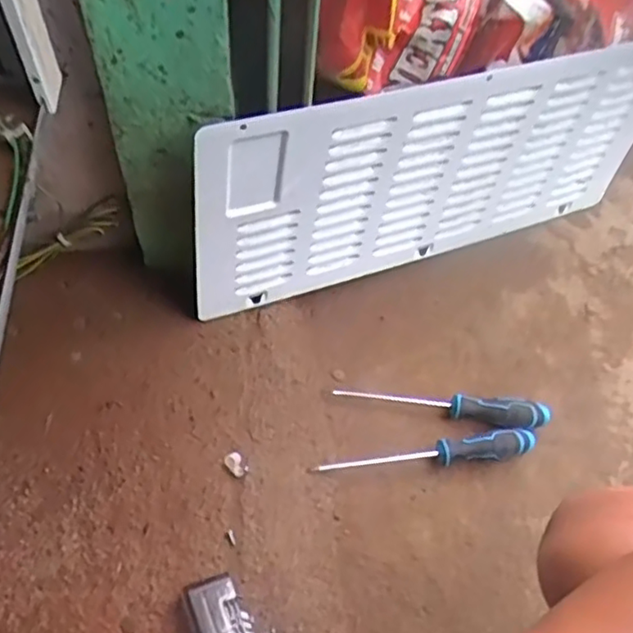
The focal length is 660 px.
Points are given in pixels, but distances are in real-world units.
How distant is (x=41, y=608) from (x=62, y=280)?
370 mm

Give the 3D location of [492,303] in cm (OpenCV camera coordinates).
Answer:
(22.6, -1.6, 86.1)

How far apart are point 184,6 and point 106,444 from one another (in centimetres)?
42.5

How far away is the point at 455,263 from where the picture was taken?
2.877ft

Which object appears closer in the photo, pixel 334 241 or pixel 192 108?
pixel 192 108

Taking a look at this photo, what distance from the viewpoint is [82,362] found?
0.733m

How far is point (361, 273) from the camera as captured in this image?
2.716 ft

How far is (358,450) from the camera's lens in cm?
72.8

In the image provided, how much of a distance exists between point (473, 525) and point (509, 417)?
13.0 cm

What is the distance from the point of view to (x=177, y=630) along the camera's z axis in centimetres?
59.4

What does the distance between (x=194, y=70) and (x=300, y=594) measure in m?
0.490

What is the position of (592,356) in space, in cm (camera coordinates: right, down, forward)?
(35.0, 5.2, 84.9)

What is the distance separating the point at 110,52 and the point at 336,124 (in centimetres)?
20.6

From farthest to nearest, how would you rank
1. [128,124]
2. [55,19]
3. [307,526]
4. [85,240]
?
[85,240] > [307,526] > [128,124] > [55,19]

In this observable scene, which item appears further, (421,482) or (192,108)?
(421,482)

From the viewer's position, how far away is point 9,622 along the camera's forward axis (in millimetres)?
588

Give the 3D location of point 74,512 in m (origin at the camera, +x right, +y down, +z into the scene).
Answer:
(-0.244, 0.197, 0.642)

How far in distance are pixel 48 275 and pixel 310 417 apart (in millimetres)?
354

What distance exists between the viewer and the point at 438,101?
658 mm

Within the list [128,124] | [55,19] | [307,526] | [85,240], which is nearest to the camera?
[55,19]

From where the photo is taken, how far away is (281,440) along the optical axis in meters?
0.704

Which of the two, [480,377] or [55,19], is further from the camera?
[480,377]

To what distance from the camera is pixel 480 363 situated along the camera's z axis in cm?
82.7
